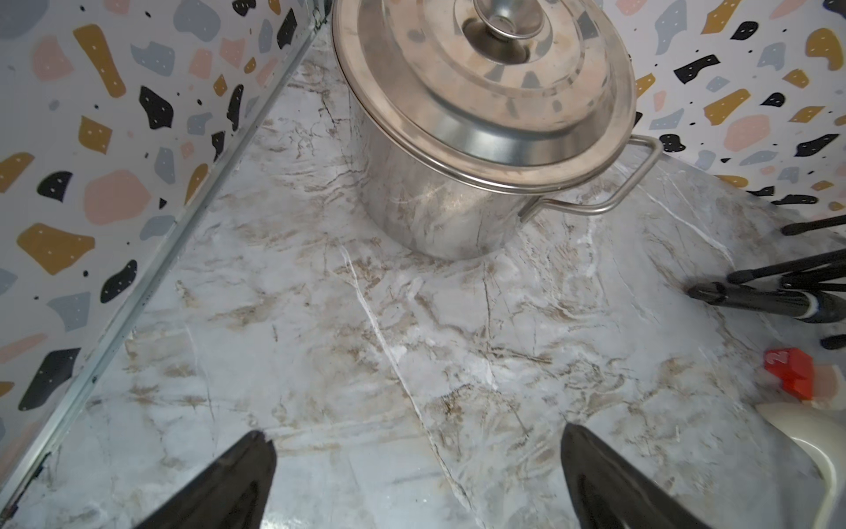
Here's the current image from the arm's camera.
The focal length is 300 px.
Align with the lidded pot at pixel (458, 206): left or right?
Right.
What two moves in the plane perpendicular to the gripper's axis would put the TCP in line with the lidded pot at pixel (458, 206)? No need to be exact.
Right: 4 cm, up: 2 cm.
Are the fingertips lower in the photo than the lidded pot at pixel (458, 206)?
Yes.
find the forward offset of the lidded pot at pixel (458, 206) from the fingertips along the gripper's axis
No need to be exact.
20 cm.
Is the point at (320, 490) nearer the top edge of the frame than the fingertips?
No.
